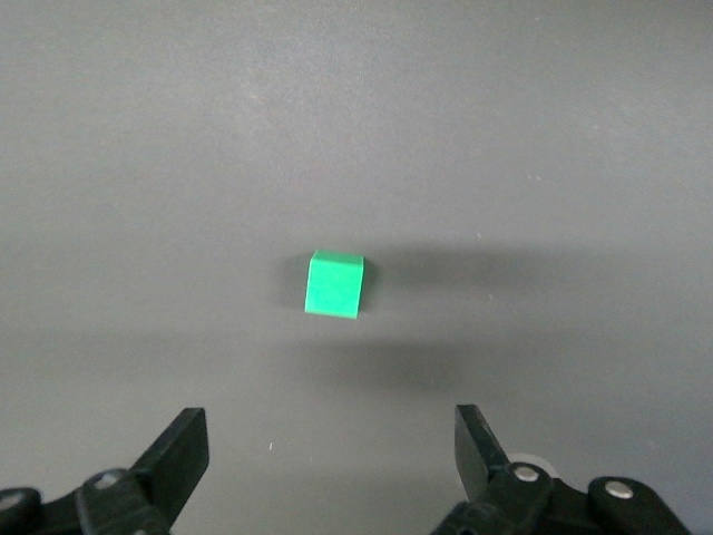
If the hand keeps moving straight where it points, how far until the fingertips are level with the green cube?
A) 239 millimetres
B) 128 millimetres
B
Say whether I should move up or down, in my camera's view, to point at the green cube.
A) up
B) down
A
